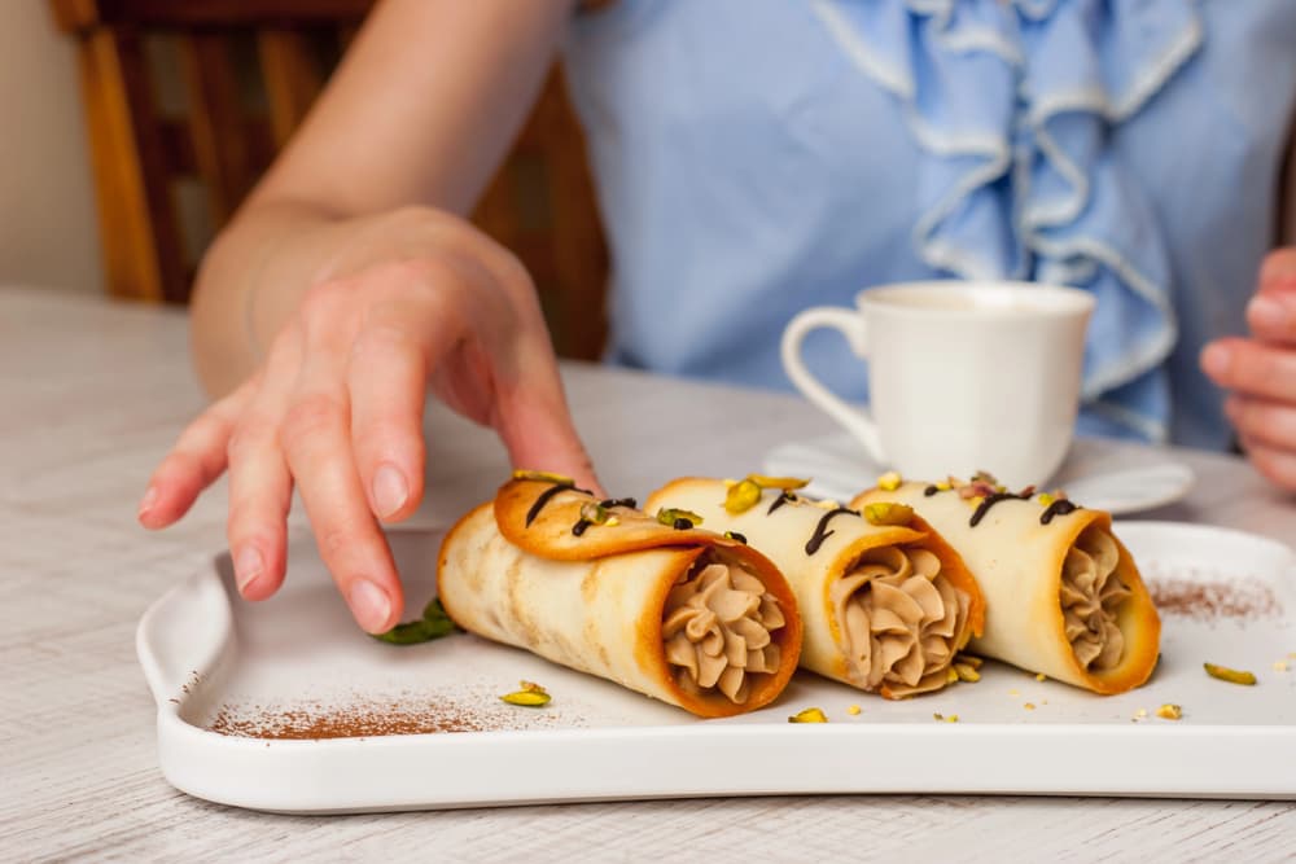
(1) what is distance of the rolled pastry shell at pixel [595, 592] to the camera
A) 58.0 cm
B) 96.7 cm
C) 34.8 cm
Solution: A)
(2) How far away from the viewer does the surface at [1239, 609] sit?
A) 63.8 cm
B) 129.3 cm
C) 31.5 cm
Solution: A)
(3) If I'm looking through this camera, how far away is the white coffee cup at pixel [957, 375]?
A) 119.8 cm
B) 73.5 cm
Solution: B)
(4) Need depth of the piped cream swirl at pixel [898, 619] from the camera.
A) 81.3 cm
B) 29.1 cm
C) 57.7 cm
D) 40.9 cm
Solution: C)
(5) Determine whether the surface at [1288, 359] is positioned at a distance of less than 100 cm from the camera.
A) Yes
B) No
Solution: A)
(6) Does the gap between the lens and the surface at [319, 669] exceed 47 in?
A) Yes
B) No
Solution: B)
